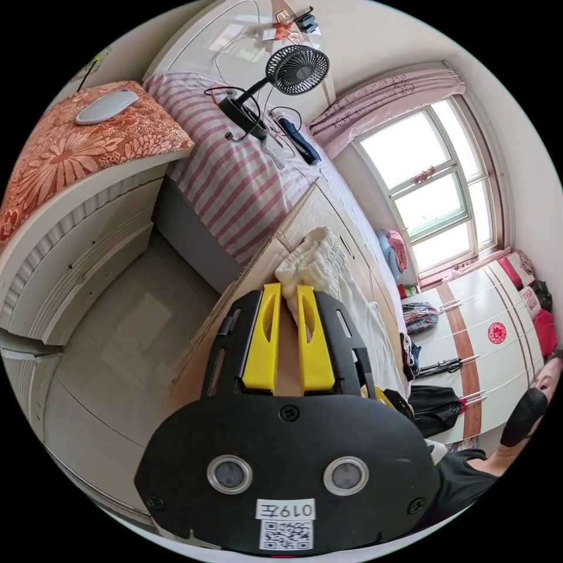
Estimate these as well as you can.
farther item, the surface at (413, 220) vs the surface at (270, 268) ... the surface at (413, 220)
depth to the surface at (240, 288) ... 26 cm
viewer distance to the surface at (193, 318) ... 91 cm
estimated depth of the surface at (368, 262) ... 103 cm
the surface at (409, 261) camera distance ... 330 cm
